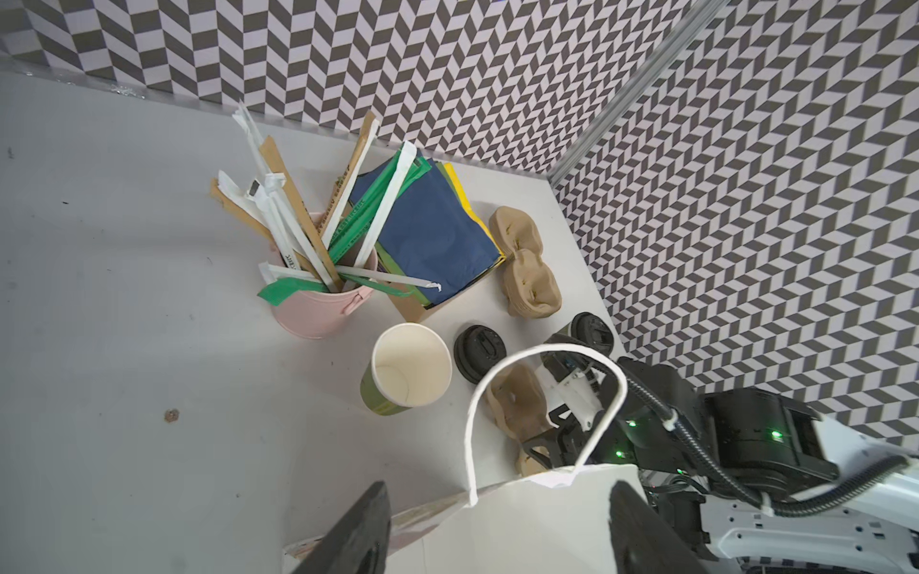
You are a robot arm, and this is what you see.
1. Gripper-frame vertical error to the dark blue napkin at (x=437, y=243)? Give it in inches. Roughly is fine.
The gripper should go 2 in down.
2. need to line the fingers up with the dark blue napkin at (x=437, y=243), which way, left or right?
Pretty sure it's left.
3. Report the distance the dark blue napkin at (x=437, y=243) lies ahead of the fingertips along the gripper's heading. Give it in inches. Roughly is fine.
16 in forward.
